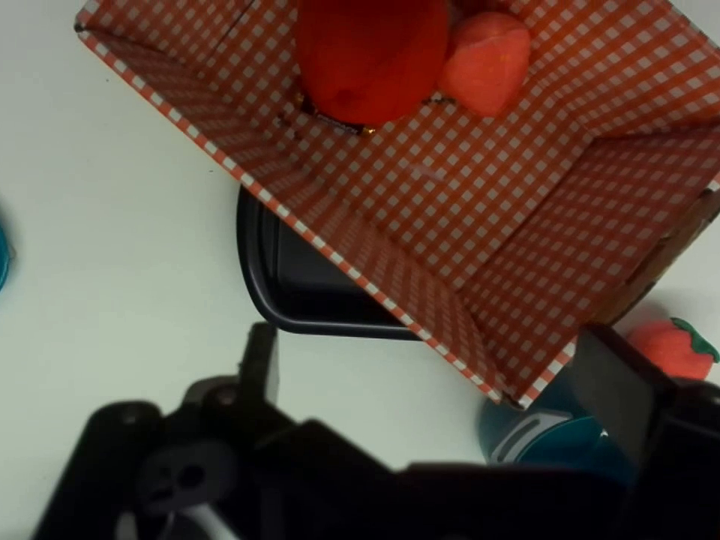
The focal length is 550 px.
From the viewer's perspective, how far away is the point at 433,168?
35.3 centimetres

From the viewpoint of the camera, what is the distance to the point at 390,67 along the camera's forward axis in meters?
0.26

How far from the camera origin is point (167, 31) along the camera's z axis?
28.3cm

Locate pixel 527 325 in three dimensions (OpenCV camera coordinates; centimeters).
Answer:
(8.6, 2.9, 29.2)

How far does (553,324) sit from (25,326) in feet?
1.20

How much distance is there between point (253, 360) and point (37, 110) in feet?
1.07

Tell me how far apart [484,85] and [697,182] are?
112mm

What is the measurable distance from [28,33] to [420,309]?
1.012 feet

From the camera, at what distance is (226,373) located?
1.387ft

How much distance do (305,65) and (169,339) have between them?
23.4 cm

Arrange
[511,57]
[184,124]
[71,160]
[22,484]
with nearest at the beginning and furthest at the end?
[184,124], [511,57], [71,160], [22,484]

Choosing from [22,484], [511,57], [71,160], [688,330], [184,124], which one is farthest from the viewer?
[22,484]

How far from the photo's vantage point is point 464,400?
0.44 metres

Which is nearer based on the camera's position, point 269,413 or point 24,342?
point 269,413

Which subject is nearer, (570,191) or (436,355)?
(570,191)

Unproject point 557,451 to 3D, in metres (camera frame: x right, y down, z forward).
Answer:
(0.156, 0.144, 0.451)

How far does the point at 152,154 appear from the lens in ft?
1.22

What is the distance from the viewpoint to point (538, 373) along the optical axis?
0.875ft

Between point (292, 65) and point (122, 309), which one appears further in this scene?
point (122, 309)

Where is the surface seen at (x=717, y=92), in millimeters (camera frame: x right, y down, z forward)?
(158, -79, 259)

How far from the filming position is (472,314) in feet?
1.10

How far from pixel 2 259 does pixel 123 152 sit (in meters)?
0.12

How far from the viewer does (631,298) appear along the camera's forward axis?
0.777 feet
